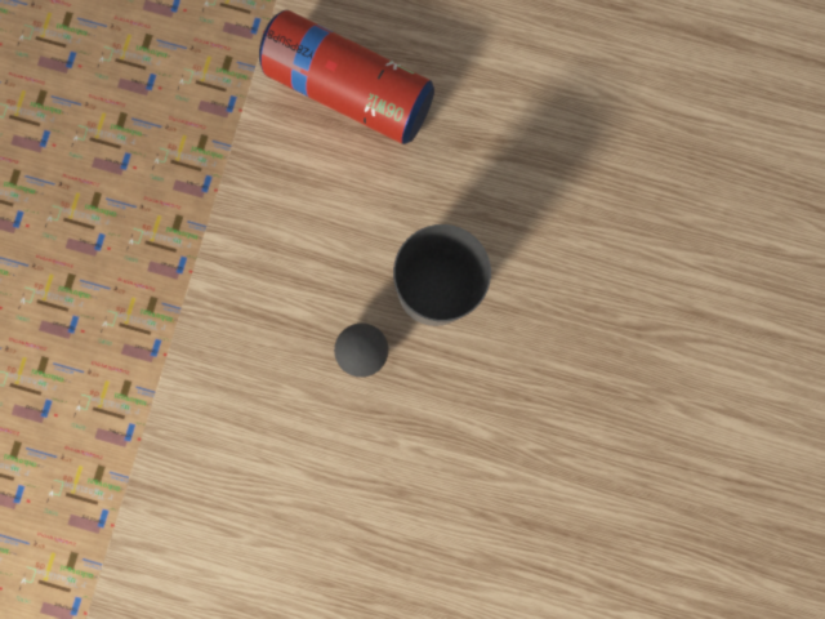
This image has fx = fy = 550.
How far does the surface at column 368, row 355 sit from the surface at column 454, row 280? Around 9.9 centimeters
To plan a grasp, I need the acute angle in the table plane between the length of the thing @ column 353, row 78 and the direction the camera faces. Around 65 deg
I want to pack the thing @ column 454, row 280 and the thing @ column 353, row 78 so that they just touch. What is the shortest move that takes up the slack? Around 8.6 centimeters
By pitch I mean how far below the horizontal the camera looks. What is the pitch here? Around 86 deg
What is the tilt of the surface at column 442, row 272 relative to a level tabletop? Around 0 deg
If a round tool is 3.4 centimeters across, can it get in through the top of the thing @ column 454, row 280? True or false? True
